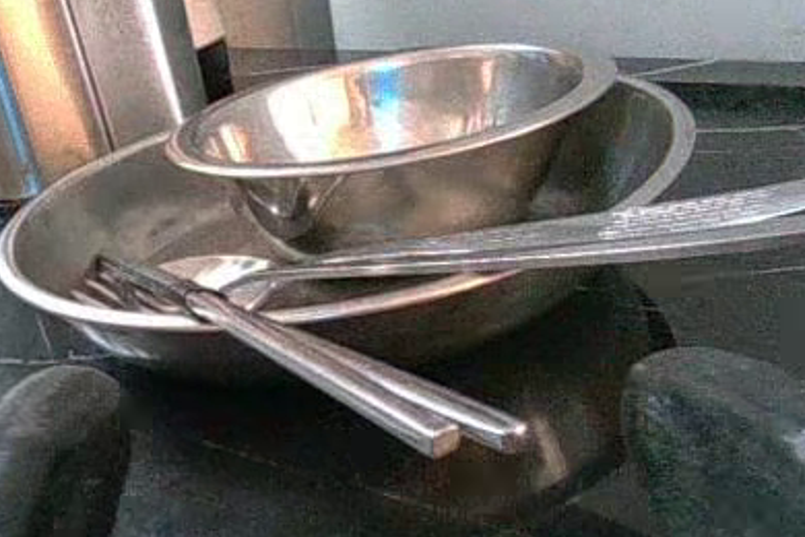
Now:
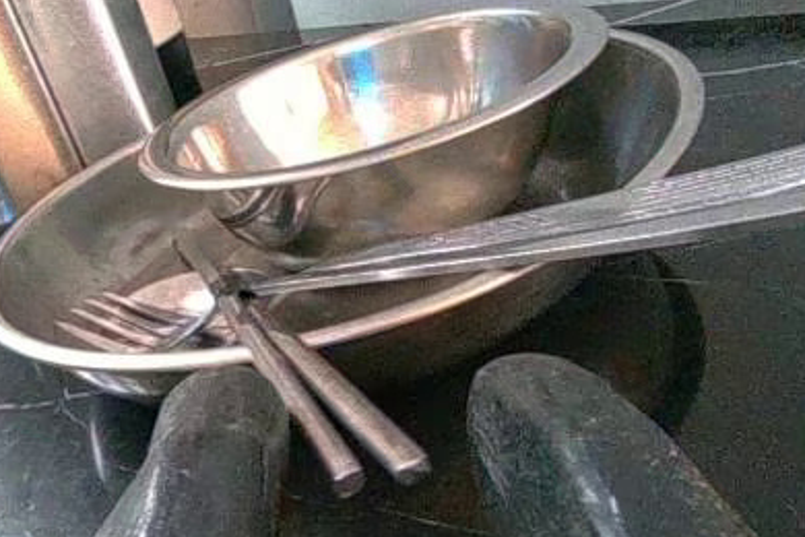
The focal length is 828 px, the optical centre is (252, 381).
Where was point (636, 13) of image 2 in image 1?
[654, 68]
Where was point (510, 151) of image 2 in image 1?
[514, 173]
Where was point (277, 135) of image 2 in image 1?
[299, 137]
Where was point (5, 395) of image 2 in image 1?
[12, 351]
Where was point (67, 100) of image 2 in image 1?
[105, 86]
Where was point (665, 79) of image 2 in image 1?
[661, 120]
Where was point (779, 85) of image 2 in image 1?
[776, 147]
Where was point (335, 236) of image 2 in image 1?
[340, 235]
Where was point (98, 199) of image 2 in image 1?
[123, 180]
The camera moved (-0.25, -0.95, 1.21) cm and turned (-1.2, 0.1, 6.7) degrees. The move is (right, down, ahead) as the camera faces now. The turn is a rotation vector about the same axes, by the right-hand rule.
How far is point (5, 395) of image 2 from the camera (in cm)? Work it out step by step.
In image 1: (12, 351)
Lens distortion: small
With the camera's turn undone = (12, 351) rotated by (1.2, -0.1, -6.7) degrees = (7, 362)
Disparity in y = 362 − 395 = -33 px
Pixels from centre = 362 − 381 = -19 px
Depth = (focal length × move down − pixels from centre × move ahead) / disparity = (828 × (-0.95) − (-19) × 1.21) / (-33) = (-786.6 − (-22.99)) / (-33) = -763.61 / (-33) = 23.1 cm
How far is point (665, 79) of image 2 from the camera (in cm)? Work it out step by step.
In image 1: (661, 120)
Lens distortion: small
With the camera's turn undone = (661, 120) rotated by (1.2, -0.1, -6.7) degrees = (628, 55)
Disparity in x = 628 − 665 = -37 px
Pixels from centre = 628 − 252 = 376 px
Depth = (focal length × move right − pixels from centre × move ahead) / disparity = (828 × (-0.25) − 376 × 1.21) / (-37) = (-207 − 454.96) / (-37) = -661.96 / (-37) = 17.9 cm
